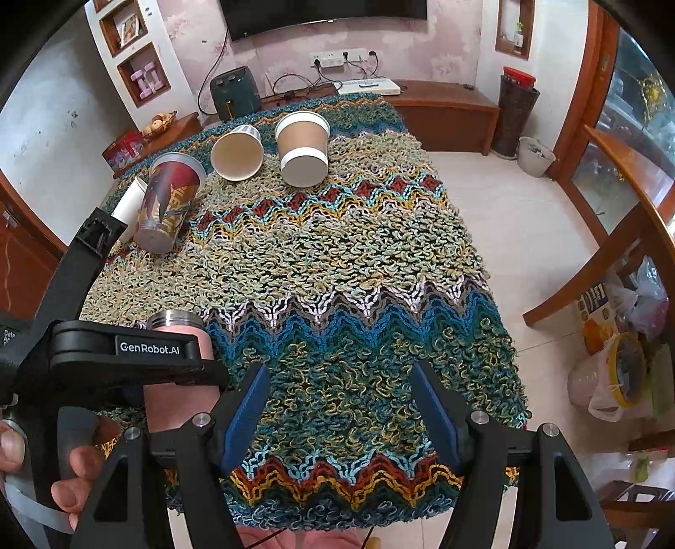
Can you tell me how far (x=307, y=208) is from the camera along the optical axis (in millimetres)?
274

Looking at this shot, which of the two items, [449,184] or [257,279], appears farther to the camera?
[449,184]

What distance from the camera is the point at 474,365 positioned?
0.592 feet

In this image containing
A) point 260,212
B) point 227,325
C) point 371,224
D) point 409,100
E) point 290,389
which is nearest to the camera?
point 290,389

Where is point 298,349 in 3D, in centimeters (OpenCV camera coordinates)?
(-3.5, 4.1, 20.5)

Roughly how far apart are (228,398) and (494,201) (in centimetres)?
143.5

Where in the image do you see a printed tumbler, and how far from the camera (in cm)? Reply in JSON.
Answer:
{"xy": [168, 202], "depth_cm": 23.9}

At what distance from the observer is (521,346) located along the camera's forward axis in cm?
80.3

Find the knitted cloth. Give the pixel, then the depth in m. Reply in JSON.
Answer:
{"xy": [337, 262], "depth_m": 0.238}

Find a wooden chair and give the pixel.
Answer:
(624, 219)

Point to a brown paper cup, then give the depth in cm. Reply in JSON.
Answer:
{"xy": [303, 148], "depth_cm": 24.3}

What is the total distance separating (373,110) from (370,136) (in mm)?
112

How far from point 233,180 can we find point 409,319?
0.288 m

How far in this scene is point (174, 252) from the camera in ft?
0.897

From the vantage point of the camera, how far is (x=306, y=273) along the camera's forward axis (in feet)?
0.777

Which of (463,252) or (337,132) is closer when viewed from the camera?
(463,252)

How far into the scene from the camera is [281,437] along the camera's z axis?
0.573 ft

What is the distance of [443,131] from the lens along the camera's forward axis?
117.6 centimetres

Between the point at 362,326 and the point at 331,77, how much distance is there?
5.321 ft

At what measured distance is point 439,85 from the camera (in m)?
1.121

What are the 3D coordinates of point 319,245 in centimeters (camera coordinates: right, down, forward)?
(-2.2, -5.1, 25.0)
